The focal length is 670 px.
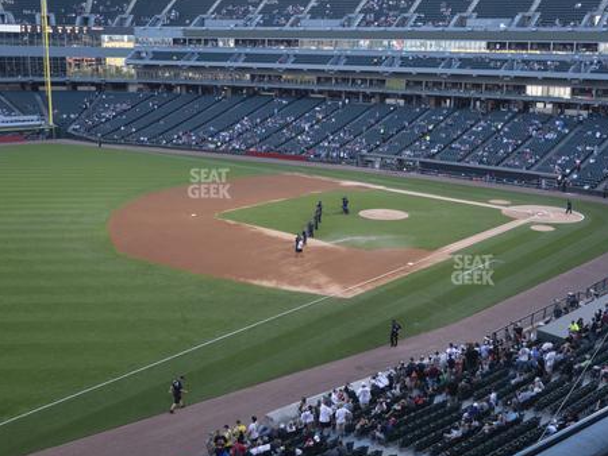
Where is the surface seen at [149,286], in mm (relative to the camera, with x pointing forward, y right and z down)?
(29944, -6783, 2575)

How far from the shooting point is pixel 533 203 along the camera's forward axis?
4892 cm

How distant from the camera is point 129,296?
28653mm

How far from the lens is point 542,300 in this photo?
92.8ft

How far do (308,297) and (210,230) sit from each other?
13166 mm

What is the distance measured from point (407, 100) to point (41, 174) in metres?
40.4

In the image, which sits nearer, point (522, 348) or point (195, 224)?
point (522, 348)

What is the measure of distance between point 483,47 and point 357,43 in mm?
15664

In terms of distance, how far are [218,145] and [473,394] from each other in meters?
61.4

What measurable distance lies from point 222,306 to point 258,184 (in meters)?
29.0

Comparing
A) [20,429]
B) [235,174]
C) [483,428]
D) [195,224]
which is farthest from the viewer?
[235,174]

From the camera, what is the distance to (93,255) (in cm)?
3452

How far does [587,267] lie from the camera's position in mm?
32699

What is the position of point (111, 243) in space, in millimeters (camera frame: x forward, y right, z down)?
(36999, -10422, 827)

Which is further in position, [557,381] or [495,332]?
[495,332]

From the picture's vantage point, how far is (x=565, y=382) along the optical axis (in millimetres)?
17526

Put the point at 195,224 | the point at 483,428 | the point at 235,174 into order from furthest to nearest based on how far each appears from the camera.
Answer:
the point at 235,174, the point at 195,224, the point at 483,428

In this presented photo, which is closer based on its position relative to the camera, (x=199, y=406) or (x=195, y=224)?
(x=199, y=406)

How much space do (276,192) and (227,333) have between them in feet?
92.7

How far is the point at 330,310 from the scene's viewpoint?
27404 mm

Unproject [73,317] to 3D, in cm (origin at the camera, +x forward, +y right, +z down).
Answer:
(2603, -872, 340)

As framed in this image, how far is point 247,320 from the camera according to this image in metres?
26.3

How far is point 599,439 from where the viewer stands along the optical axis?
15.6 feet
